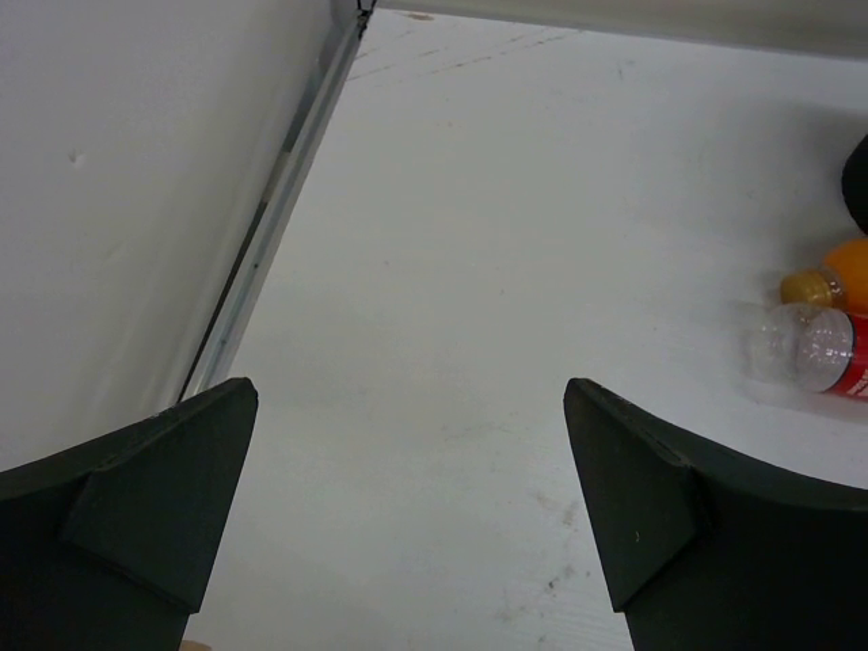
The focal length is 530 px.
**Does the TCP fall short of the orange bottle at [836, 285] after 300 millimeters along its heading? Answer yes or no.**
no

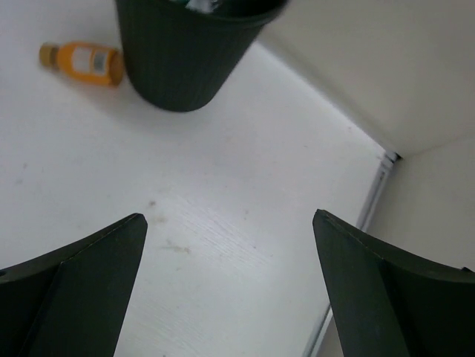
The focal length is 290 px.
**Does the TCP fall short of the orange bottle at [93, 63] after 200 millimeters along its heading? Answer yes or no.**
yes

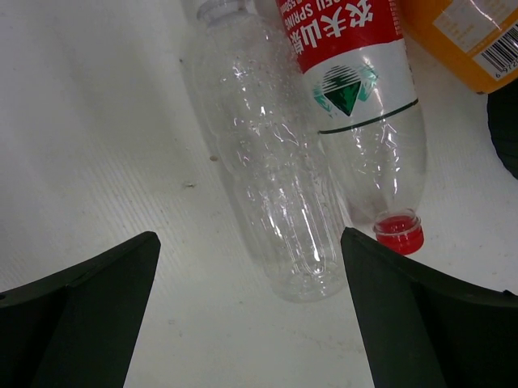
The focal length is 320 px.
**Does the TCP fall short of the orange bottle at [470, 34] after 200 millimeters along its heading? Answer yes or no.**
no

